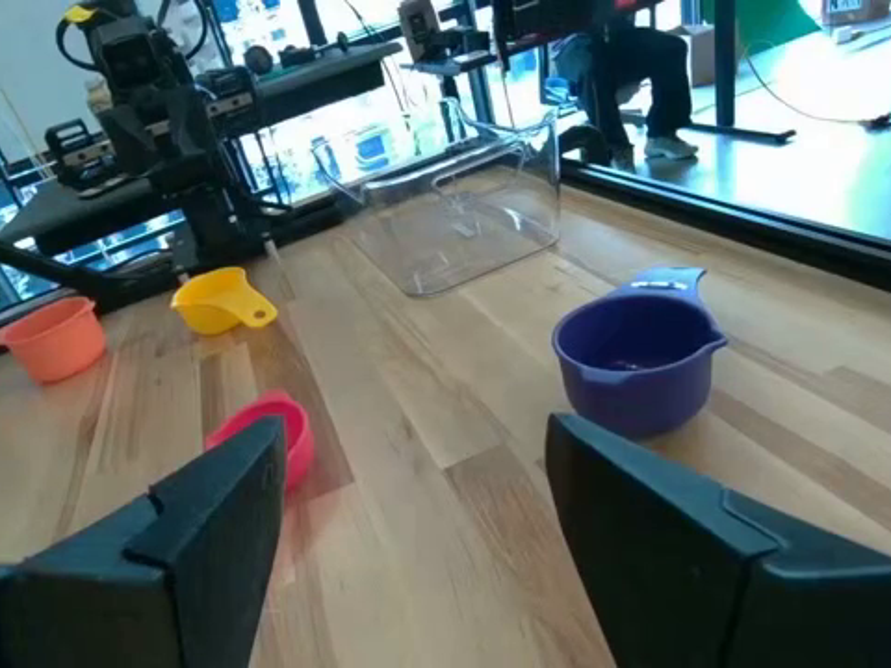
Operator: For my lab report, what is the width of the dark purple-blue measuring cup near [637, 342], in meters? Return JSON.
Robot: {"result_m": 0.074}
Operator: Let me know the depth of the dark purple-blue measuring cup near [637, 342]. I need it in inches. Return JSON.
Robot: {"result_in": 13.2}
